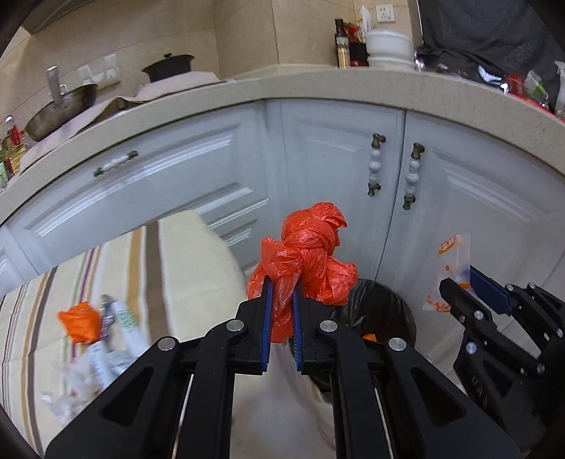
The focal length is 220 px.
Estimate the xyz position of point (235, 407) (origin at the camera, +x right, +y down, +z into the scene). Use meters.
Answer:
(-0.037, 0.140, 0.130)

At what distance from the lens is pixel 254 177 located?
65.2 cm

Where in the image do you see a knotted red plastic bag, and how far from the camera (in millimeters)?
(311, 255), 121 millimeters

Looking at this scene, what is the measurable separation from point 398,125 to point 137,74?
1.037 meters

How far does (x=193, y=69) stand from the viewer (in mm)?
789

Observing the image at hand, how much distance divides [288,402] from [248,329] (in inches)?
4.67

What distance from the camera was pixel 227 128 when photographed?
523 mm

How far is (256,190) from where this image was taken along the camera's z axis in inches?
26.77

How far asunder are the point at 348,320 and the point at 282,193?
0.433 metres

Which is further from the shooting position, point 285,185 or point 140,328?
point 285,185

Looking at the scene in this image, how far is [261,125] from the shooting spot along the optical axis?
58.0 centimetres

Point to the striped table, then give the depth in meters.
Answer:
(189, 270), 0.262 meters

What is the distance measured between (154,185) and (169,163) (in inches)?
2.62

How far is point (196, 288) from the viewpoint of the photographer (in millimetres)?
236

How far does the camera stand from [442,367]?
1.272 feet

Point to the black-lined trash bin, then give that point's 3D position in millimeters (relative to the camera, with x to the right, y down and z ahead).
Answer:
(387, 313), at (245, 197, 452)

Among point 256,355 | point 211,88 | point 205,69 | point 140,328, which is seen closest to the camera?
point 256,355

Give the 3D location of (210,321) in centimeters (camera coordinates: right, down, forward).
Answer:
(-7.2, 9.2, 19.9)

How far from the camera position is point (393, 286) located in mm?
465

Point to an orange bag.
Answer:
(79, 322)
